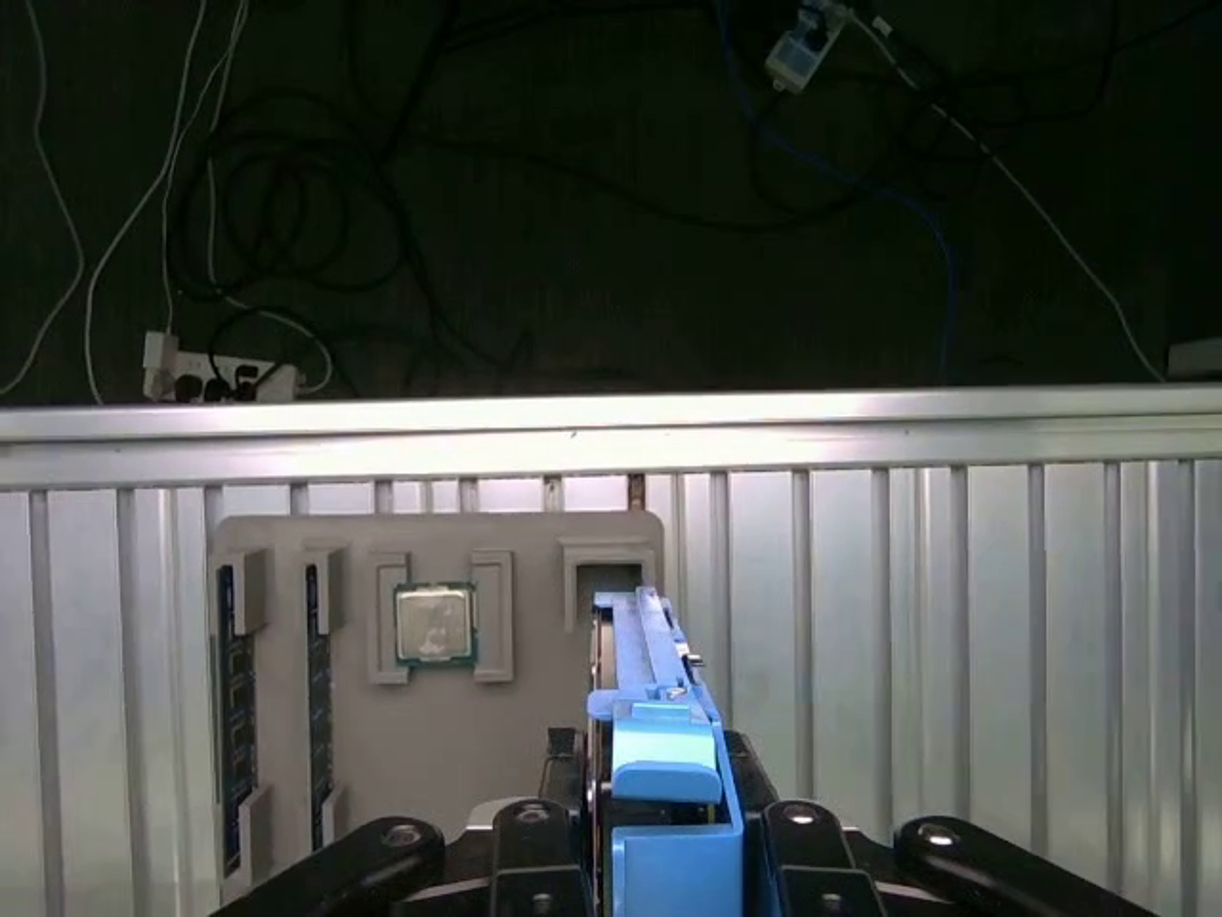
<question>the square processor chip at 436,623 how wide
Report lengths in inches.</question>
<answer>roughly 1.4 in</answer>
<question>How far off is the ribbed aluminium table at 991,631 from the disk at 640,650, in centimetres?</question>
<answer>I'd say 26.5 cm.</answer>
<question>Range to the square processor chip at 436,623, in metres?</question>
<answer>Looks like 0.337 m.</answer>
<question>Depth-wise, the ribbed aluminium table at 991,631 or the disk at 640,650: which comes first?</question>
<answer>The disk.</answer>
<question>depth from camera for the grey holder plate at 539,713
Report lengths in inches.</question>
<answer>Maybe 13.8 in.</answer>
